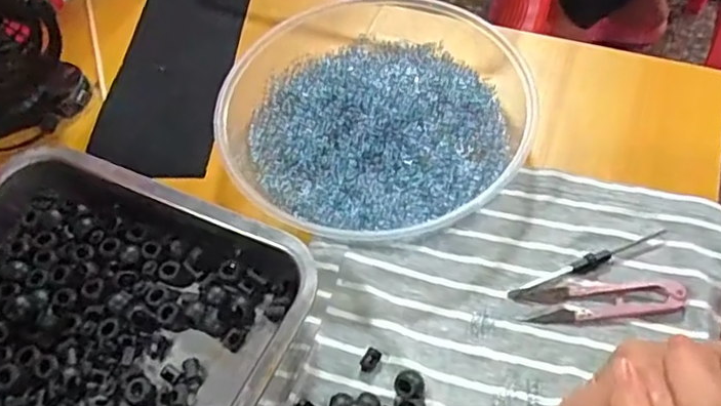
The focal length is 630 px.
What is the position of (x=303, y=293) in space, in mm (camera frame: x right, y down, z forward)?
(-34, 54, 380)

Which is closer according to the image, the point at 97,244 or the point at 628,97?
the point at 97,244

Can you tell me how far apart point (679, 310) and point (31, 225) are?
1.445 feet

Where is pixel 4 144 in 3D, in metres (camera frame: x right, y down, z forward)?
(-0.286, -0.048, 0.518)

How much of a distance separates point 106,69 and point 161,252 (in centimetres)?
21.8

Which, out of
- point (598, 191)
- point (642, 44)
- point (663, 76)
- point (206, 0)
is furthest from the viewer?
point (642, 44)

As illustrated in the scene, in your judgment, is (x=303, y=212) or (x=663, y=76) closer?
(x=303, y=212)

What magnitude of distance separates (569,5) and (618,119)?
511 millimetres

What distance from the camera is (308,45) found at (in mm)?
562

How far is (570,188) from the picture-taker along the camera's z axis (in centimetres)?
44.1

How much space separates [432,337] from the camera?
1.298ft

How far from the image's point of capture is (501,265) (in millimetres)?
418

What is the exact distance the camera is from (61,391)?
1.279 feet

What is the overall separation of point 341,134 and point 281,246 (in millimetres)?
107

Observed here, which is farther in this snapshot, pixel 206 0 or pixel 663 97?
pixel 206 0

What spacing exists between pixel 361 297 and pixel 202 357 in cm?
10.5

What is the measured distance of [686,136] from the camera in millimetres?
534

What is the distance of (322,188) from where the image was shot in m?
0.444

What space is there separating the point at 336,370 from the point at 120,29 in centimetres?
37.6

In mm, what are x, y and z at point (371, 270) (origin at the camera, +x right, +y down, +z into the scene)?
(8, 44, 420)

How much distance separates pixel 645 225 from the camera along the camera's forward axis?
42.3cm

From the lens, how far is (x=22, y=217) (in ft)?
1.513

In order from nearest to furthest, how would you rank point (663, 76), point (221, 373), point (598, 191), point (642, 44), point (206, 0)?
point (221, 373) → point (598, 191) → point (663, 76) → point (206, 0) → point (642, 44)
